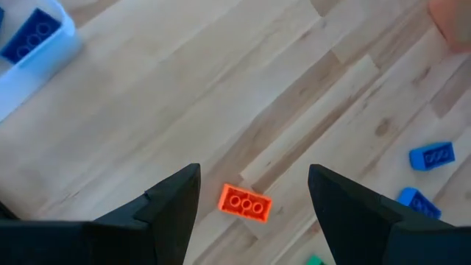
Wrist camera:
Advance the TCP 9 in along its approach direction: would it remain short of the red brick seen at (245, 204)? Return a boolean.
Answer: false
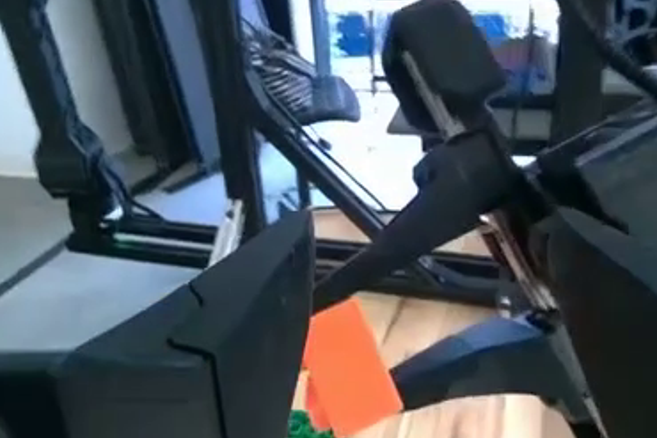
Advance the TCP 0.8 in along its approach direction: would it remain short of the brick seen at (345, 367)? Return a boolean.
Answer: true
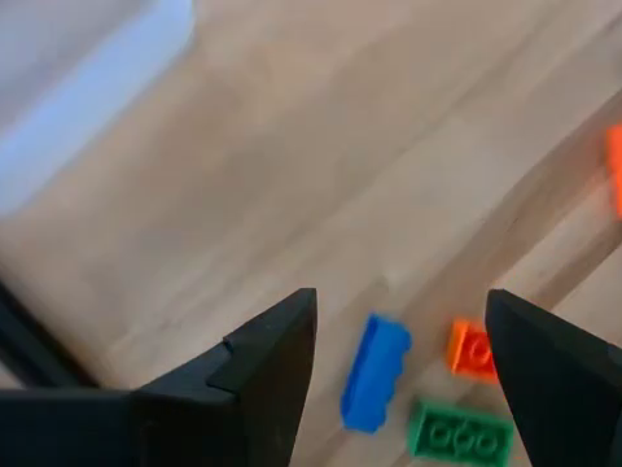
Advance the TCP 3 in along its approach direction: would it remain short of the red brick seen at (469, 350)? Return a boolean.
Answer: true
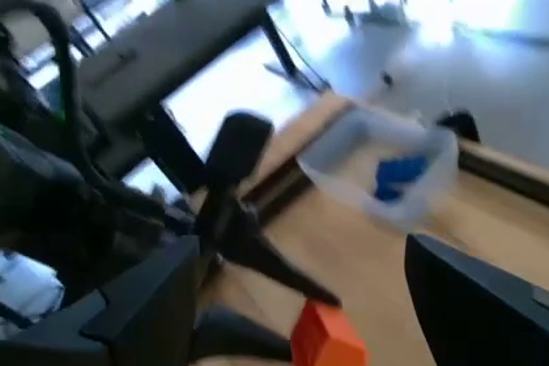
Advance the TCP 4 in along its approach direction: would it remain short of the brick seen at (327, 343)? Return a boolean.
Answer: false
